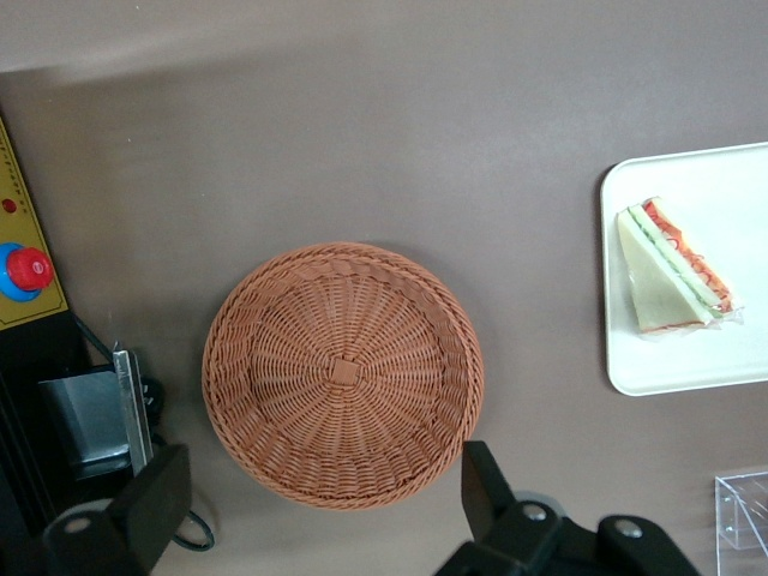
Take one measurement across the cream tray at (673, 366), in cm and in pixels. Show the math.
Physical size ≈ 26.7 cm
Opposite edges: (682, 153), (692, 389)
Apparent size = √((692 − 682)² + (389 − 153)²) = 236 px
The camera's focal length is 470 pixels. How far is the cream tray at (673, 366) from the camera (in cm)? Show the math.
Distance = focal length × physical size / apparent size = 470 × 26.7 / 236 = 53.2 cm
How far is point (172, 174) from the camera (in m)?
0.50
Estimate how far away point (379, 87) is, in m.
0.48
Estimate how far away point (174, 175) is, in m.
0.50
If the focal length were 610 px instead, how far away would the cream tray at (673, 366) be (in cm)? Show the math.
Distance = focal length × physical size / apparent size = 610 × 26.7 / 236 = 69.0 cm
